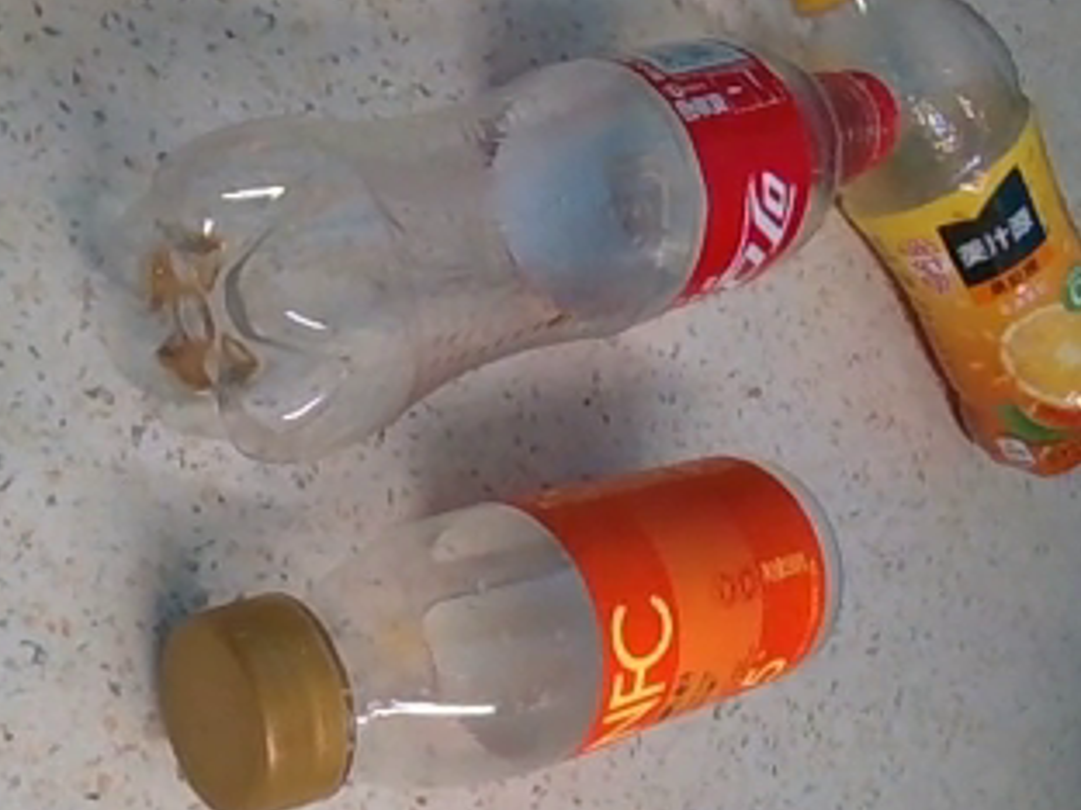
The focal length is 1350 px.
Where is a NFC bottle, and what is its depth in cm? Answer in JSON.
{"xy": [500, 638], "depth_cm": 26.3}
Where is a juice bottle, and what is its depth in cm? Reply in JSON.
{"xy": [1044, 361], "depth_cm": 43.9}
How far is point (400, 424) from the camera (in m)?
0.313
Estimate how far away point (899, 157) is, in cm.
40.3
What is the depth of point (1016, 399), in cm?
45.1
